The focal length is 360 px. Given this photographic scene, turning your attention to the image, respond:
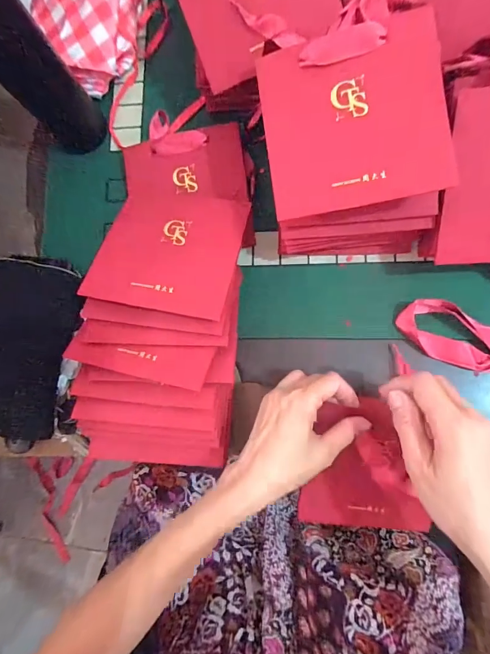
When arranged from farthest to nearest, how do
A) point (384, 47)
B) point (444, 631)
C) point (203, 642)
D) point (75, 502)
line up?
point (75, 502), point (444, 631), point (203, 642), point (384, 47)

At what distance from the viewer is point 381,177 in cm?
28.7

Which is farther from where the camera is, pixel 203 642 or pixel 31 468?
pixel 31 468

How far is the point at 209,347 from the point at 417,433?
0.186 m

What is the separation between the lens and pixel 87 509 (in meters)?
0.872

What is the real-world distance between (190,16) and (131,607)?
1.735ft

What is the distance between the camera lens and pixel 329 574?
16.54 inches

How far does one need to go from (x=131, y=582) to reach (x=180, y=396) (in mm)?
153

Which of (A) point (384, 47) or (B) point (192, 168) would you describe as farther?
(B) point (192, 168)

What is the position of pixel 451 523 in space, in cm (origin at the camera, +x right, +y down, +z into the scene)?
(14.1, 13.4, 24.4)

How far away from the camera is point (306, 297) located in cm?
41.4

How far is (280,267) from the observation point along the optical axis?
0.406 meters

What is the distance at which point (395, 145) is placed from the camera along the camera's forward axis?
0.285 m

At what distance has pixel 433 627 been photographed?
0.402 meters

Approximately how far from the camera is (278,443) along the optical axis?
29.1 centimetres

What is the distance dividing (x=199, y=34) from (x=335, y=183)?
0.209 m

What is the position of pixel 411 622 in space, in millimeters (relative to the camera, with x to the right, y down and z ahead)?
(186, 330, 401)

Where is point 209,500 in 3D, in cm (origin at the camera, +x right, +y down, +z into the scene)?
(-3.0, 14.6, 30.2)

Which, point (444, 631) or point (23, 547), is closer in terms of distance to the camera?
point (444, 631)

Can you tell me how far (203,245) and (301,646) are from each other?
1.296ft

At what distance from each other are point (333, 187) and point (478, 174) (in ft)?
0.446

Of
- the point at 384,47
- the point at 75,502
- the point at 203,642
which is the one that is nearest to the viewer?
the point at 384,47

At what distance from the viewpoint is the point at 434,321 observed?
37.2 centimetres
